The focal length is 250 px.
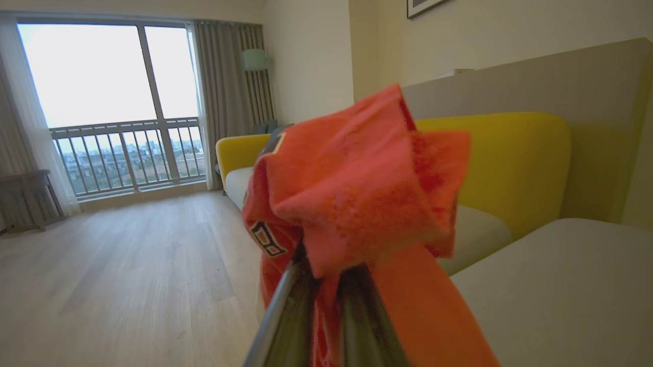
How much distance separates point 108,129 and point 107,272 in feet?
8.372

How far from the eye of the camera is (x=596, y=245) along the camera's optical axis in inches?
21.62

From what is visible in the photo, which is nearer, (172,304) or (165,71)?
(172,304)

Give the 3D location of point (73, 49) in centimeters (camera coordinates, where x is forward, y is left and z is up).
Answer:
(285.3, 299.1, 160.6)

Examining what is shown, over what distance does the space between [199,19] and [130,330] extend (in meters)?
3.588

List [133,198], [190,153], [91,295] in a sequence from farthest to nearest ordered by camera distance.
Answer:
[190,153]
[133,198]
[91,295]

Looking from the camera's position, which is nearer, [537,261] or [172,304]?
[537,261]

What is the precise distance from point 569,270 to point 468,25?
1.642 metres

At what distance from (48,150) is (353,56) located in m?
3.360

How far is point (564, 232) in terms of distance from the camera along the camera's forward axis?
630 mm

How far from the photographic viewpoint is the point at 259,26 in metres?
3.528

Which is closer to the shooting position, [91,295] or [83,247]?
[91,295]

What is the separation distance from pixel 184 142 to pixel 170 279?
108.46 inches

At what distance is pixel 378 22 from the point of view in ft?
7.036

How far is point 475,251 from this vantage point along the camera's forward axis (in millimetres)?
667

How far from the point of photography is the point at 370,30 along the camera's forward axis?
2.115 meters

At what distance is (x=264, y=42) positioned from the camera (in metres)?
3.584

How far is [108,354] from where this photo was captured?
852mm

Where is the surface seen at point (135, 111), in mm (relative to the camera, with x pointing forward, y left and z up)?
(3248, 2470, 951)

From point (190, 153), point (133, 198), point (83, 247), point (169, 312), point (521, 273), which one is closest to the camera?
point (521, 273)

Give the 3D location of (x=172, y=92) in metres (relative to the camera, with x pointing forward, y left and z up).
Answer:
(3.392, 2.077, 1.249)

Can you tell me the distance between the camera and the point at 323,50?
2.407m

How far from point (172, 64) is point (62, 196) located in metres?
2.037
